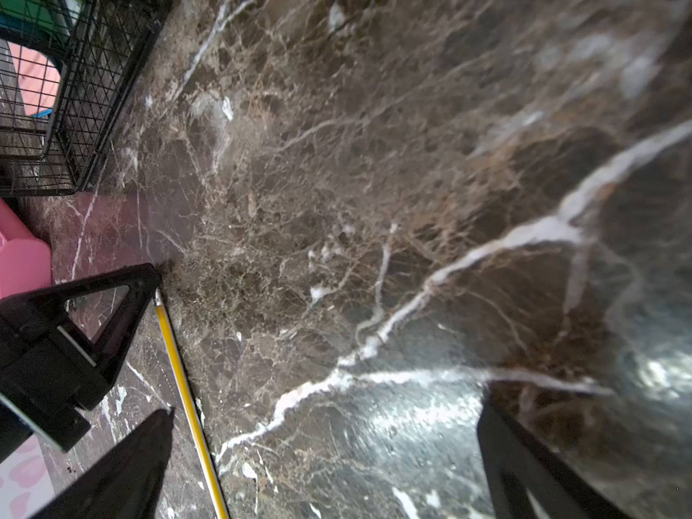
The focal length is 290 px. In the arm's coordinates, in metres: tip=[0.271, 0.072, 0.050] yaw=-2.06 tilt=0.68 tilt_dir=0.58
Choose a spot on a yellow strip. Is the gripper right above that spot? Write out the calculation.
Yellow strip: at (184, 392)
Spot straight below the gripper: (376, 372)
Gap right in the image ≈ -0.147 m
Gap up in the image ≈ -0.061 m
Image right, in the arm's axes = (cos(yaw), sin(yaw)) = (cos(-2.06), sin(-2.06)) = (-0.470, -0.883)
Image up, in the arm's axes = (-sin(yaw), cos(yaw)) = (0.883, -0.470)
Move = gap right × image right + gap up × image up = -0.147 × (-0.470, -0.883) + (-0.061) × (0.883, -0.470) = (0.015, 0.158) m
Goal = tip + move = (0.271, 0.072) + (0.015, 0.158) = (0.286, 0.230) m
Distance to move = √(0.015² + 0.158²) = 0.159 m
Lined up (within 0.02 m)? 0.159 ≥ 0.02, so no
